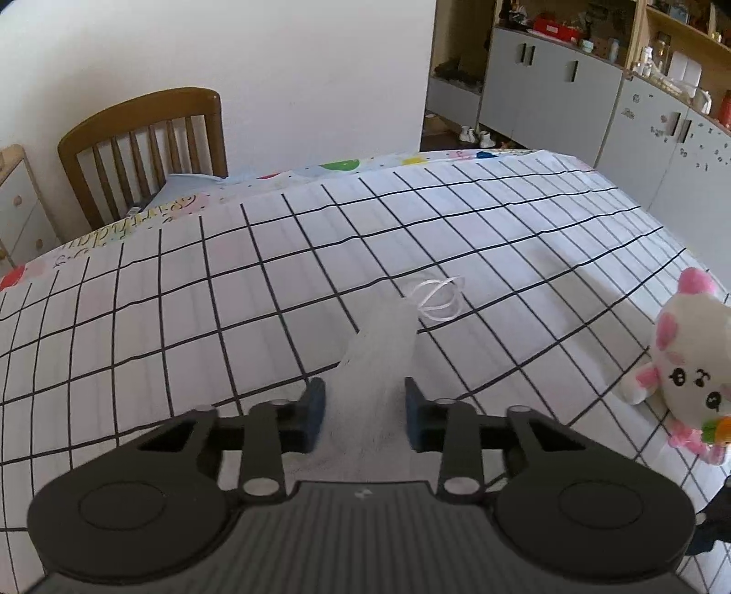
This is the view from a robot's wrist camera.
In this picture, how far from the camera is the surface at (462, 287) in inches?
9.0
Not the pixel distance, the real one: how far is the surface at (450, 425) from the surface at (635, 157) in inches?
81.4
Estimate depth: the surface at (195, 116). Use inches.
25.4
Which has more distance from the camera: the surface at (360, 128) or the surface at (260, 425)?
surface at (360, 128)
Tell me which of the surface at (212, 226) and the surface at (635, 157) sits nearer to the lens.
surface at (212, 226)
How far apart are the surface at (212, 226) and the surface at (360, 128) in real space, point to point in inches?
36.9
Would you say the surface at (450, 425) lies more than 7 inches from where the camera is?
nope
